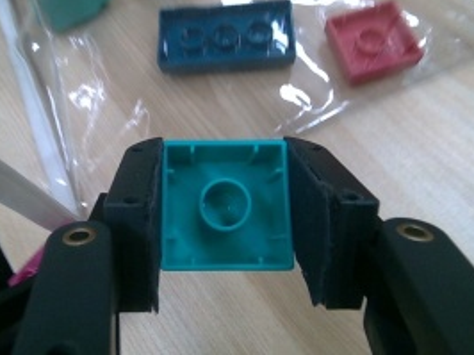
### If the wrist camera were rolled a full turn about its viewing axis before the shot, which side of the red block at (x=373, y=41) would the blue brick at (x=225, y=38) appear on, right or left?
left

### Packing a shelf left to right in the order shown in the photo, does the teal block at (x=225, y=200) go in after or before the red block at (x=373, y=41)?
before

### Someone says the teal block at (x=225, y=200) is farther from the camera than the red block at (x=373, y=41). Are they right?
no

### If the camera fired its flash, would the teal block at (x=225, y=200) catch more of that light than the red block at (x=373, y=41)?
yes

